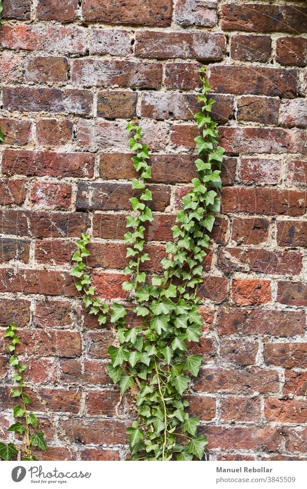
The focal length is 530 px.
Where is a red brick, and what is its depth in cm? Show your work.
Position in the image: (117, 196)
Edges: (77, 195), (169, 196)
Apparent span = sqrt((169 - 77)^2 + (196 - 195)^2) = 92 px
Actual span ≈ 22.0 cm
Distance = focal length * actual span / apparent span = 530 * 22.0 / 92 = 126.7 cm
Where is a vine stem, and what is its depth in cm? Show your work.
Position in the image: (165, 410)
Edges: (155, 357), (163, 459)
Apparent span = sqrt((163 - 155)^2 + (459 - 357)^2) = 102 px
Actual span ≈ 24.1 cm
Distance = focal length * actual span / apparent span = 530 * 24.1 / 102 = 125.2 cm
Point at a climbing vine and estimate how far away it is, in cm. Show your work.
Position in the image: (163, 303)
Edges: (148, 458), (200, 69)
Apparent span = sqrt((200 - 148)^2 + (458 - 69)^2) = 392 px
Actual span ≈ 93.1 cm
Distance = focal length * actual span / apparent span = 530 * 93.1 / 392 = 125.9 cm
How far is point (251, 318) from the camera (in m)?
1.273
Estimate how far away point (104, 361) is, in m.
1.280
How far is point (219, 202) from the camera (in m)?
1.251
